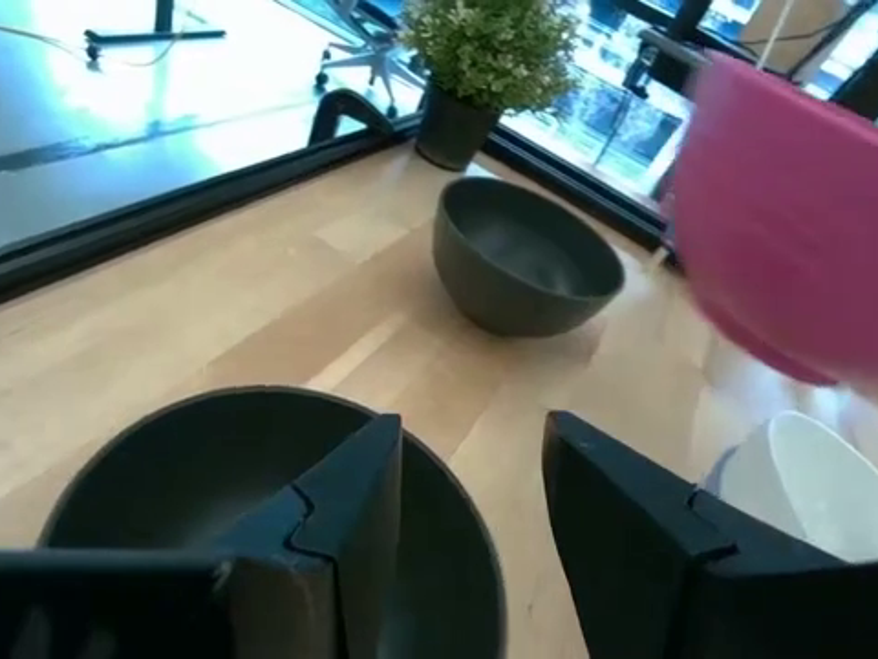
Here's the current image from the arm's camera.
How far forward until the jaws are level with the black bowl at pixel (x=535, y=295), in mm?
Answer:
281
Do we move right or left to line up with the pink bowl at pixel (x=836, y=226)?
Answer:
right
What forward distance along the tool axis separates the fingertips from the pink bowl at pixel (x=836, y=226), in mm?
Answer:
56
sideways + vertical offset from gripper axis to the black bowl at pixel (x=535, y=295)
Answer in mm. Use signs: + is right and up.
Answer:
+67, -53
